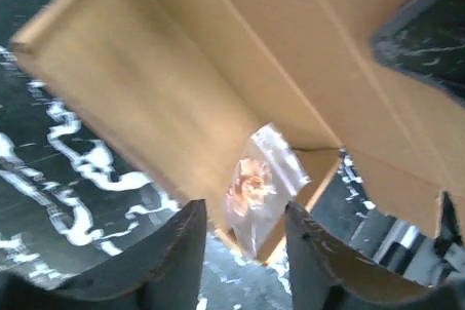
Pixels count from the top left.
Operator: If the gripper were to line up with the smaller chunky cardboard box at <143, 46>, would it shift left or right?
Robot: Left
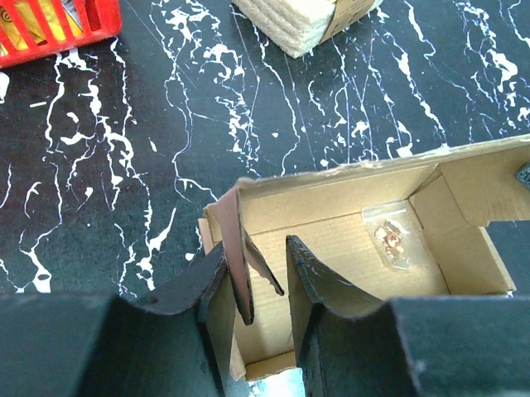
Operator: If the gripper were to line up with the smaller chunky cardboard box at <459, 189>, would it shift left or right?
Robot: Right
